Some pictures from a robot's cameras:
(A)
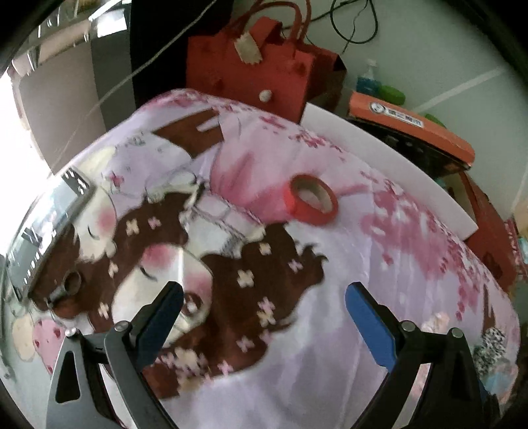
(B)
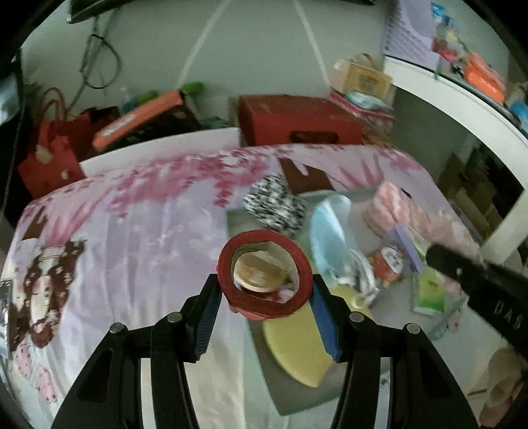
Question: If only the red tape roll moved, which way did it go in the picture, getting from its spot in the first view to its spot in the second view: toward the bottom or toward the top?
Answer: toward the bottom

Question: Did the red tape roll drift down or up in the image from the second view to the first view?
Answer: up

